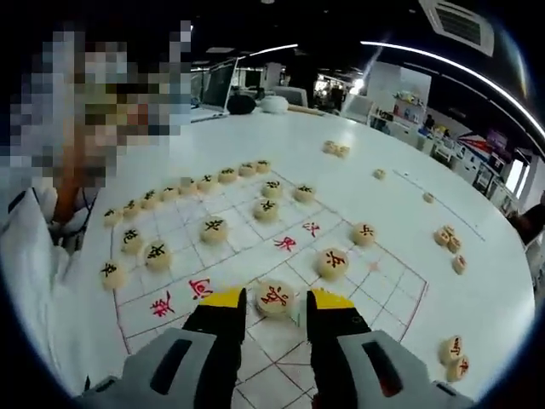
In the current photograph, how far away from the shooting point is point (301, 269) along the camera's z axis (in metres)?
0.146

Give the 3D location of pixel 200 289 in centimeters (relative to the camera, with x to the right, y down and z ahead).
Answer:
(-5.9, 6.4, 12.1)

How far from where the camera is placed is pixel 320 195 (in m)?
0.240

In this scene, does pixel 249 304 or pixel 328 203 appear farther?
pixel 328 203

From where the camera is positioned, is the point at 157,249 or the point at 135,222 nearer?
the point at 157,249

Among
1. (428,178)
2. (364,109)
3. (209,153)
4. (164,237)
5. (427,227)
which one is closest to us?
(164,237)

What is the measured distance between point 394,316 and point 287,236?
13.0 centimetres

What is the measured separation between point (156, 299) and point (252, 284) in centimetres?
8.2

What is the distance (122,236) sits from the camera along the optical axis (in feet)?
0.478

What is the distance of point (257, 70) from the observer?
4106 mm

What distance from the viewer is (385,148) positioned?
522mm

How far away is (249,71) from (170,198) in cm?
556.6

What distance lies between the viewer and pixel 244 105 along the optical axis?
704 millimetres

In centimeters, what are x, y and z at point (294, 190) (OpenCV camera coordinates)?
(2.5, -2.2, 24.5)

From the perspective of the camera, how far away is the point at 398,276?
0.454 ft

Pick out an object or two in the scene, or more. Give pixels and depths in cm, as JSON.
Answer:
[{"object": "chessboard", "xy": [256, 234], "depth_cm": 17.4}, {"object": "red character", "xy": [274, 296], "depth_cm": 11.3}]

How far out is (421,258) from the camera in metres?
0.155

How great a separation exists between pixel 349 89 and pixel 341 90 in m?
0.252
